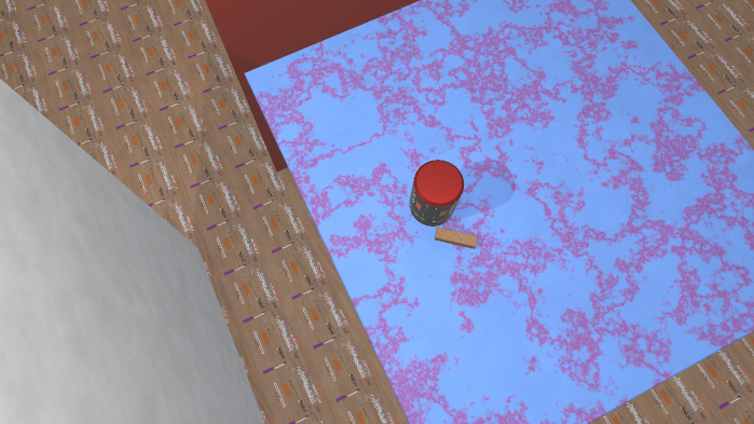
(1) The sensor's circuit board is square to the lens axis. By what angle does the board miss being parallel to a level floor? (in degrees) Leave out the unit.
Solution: 18
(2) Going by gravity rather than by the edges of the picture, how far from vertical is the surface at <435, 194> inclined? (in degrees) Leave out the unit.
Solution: 90
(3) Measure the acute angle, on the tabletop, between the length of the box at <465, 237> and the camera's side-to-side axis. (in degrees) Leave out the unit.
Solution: 13
